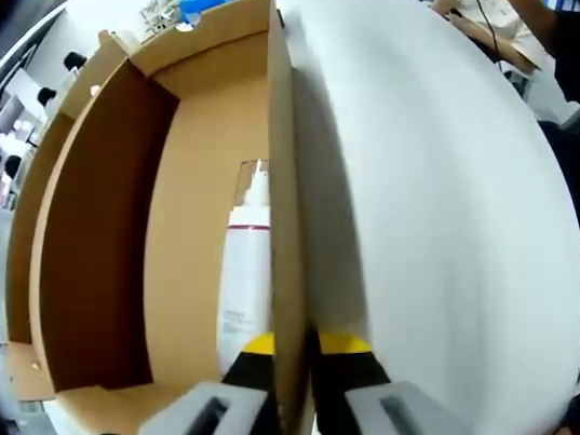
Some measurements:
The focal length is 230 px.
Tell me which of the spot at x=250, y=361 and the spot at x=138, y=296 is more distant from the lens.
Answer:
the spot at x=138, y=296
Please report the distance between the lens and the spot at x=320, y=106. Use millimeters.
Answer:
175 mm
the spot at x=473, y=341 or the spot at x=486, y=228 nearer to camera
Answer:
the spot at x=473, y=341
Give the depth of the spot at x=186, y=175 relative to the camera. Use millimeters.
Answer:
178 mm
